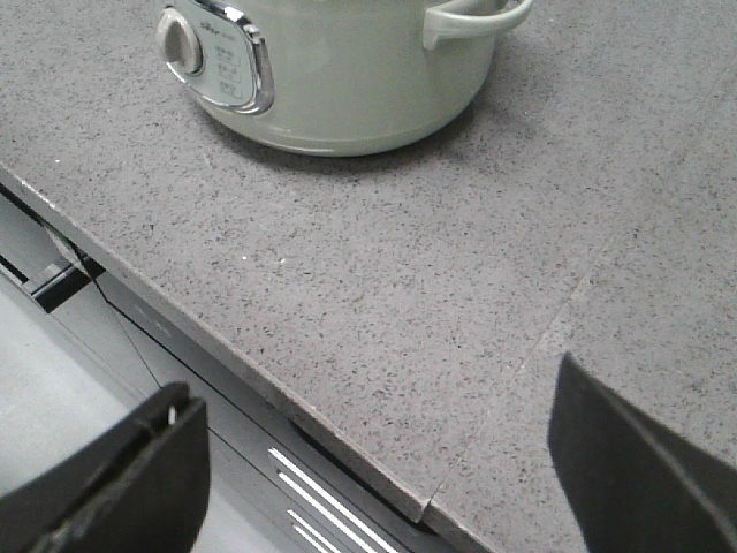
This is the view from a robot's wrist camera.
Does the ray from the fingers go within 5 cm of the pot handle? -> No
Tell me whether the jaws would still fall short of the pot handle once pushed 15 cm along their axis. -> Yes
